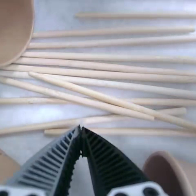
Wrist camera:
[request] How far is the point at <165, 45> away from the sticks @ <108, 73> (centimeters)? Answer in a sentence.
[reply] The actual distance between the point at <165, 45> and the sticks @ <108, 73> is close to 5 centimetres.
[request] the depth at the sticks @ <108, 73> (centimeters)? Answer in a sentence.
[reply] From where the picture was taken, the sticks @ <108, 73> is about 15 centimetres away.
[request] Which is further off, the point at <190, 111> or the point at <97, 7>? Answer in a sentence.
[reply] When the point at <190, 111> and the point at <97, 7> are compared by camera distance, the farther is the point at <97, 7>.
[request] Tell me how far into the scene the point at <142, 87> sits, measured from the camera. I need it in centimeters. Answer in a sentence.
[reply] Looking through the camera, the point at <142, 87> is about 14 centimetres away.
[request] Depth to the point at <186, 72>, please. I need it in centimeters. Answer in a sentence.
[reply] The depth of the point at <186, 72> is 14 centimetres.
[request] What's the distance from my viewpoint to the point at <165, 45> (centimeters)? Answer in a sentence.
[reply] The camera sees the point at <165, 45> at a depth of 15 centimetres.
